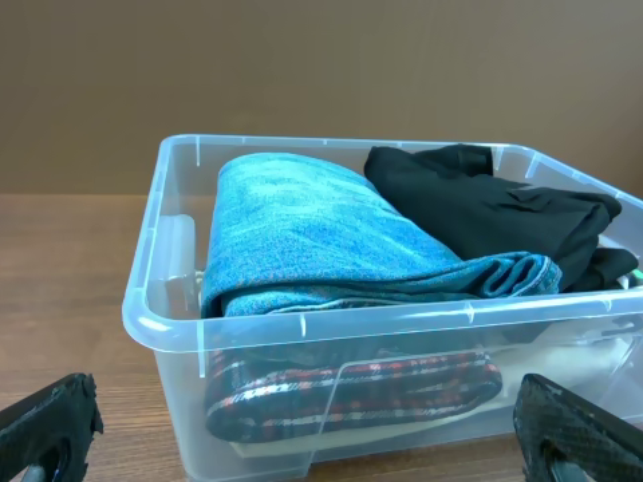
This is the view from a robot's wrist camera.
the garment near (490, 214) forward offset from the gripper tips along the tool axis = 0.201 m
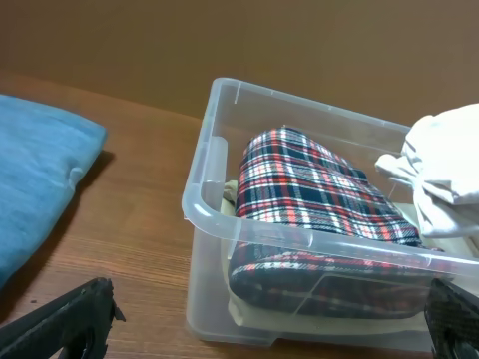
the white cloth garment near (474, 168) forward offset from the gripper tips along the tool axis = 0.167 m
